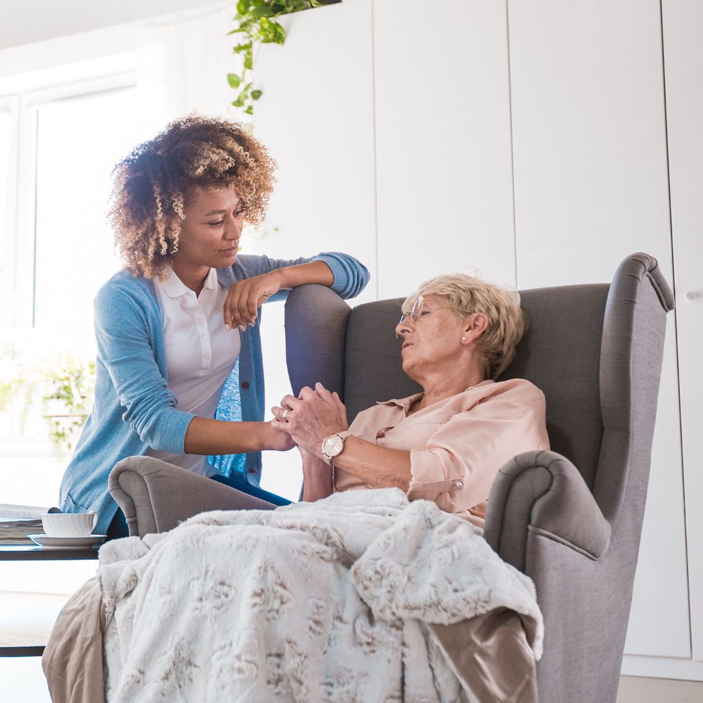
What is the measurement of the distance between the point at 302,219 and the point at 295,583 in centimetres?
209

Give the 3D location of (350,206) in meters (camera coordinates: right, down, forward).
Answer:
(0.00, -0.54, 2.94)

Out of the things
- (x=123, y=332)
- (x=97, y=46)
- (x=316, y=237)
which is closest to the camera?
(x=123, y=332)

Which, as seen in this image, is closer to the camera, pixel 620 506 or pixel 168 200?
pixel 620 506

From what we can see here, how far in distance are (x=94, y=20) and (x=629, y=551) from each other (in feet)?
12.3

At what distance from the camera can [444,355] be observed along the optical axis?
1.74m

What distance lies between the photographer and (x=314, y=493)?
1.77 metres

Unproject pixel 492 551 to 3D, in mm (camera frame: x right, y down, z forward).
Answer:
(196, 278, 1107)

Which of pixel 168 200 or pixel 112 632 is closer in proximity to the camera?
pixel 112 632

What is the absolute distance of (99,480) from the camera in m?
1.83

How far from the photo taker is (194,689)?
3.53 ft

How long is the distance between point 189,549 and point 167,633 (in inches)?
4.6

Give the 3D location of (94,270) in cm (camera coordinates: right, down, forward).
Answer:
(-132, -42, 410)

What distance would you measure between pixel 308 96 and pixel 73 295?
1.79 m

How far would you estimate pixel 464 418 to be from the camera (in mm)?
1506

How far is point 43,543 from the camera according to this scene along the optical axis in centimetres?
165

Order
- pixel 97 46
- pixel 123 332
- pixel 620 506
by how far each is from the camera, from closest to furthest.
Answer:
pixel 620 506, pixel 123 332, pixel 97 46

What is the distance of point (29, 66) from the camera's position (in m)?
4.13

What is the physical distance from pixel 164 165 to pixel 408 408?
0.83 m

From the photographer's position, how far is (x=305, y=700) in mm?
1038

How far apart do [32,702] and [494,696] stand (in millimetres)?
1717

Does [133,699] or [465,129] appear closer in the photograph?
[133,699]

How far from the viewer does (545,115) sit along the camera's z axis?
105 inches
